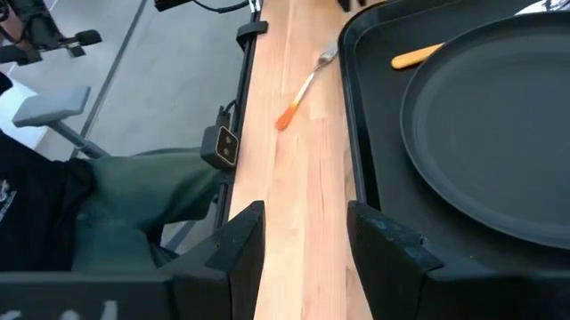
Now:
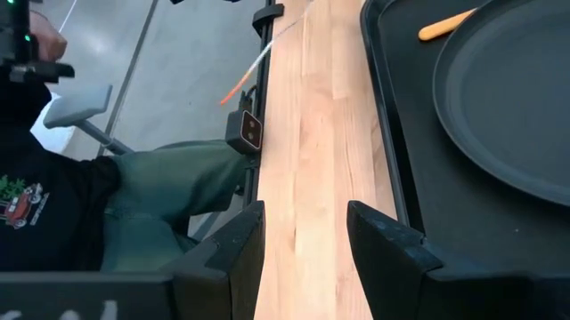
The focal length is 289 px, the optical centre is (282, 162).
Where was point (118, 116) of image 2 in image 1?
[96, 116]
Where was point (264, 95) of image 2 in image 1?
[243, 111]
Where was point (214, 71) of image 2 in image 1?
[198, 79]
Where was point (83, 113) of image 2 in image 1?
[57, 113]
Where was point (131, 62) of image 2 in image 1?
[113, 65]
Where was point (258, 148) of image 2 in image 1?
[233, 164]
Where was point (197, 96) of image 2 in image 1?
[179, 103]
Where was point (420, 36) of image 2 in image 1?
[393, 64]
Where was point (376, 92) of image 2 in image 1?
[349, 116]
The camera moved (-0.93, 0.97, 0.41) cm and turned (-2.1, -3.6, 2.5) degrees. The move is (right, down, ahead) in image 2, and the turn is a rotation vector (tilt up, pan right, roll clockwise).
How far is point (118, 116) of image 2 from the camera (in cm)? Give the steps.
Match in image 1: (96, 116)
Lens distortion: small
Without the rotation = (96, 116) rotated by (2.1, 3.6, -2.5) degrees = (118, 115)
Disparity in y = 115 − 116 = -1 px, too small to triangulate
Depth by eye ≈ 214.3 cm
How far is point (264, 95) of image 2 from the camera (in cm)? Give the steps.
Match in image 1: (243, 111)
Lens distortion: small
Without the rotation = (243, 111) rotated by (2.1, 3.6, -2.5) degrees = (259, 102)
Disparity in y = 102 − 95 = 7 px, too small to triangulate
Depth by eye ≈ 44.1 cm
